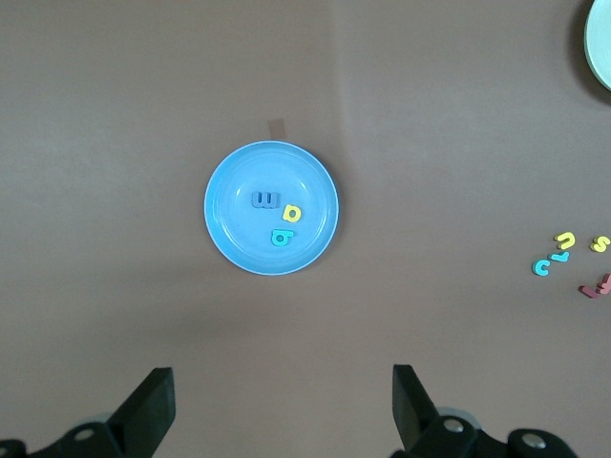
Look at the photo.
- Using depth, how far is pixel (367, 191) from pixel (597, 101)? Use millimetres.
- Approximately 364 millimeters
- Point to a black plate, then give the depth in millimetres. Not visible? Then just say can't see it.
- can't see it
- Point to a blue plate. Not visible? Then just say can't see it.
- (238, 230)
